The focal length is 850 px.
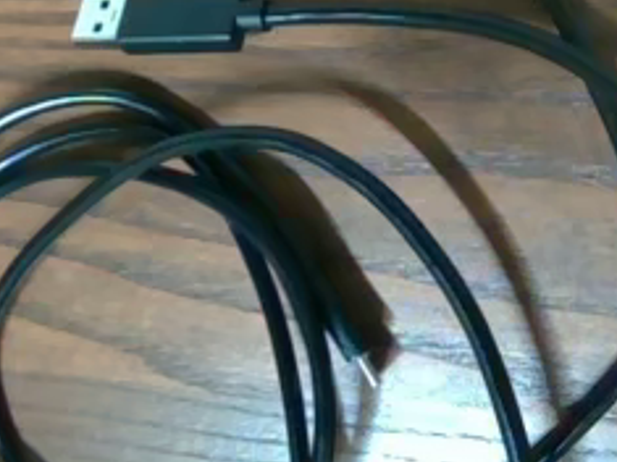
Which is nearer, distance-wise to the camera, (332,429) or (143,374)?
(332,429)

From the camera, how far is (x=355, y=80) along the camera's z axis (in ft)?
0.575

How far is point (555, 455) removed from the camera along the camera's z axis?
0.166 metres

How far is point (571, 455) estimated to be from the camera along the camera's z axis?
16.9 centimetres

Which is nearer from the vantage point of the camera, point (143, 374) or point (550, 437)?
point (550, 437)

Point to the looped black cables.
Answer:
[300,255]

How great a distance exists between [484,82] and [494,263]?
36 millimetres

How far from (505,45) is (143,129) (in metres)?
0.080

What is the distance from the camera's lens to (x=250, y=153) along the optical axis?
185mm

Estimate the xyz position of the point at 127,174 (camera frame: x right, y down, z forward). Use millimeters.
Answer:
(-38, -12, 182)

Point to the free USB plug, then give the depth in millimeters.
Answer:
(158, 14), 179 millimeters

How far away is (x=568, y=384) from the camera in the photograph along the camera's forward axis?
0.549 ft

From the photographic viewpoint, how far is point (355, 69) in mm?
175

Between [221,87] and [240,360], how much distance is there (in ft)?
0.200

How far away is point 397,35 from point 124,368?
101 mm

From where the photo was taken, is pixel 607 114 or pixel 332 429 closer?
pixel 607 114

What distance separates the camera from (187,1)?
0.177 m

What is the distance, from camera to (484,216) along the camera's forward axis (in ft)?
0.555

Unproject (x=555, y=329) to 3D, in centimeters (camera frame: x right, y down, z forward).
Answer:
(4.9, 1.9, 16.7)
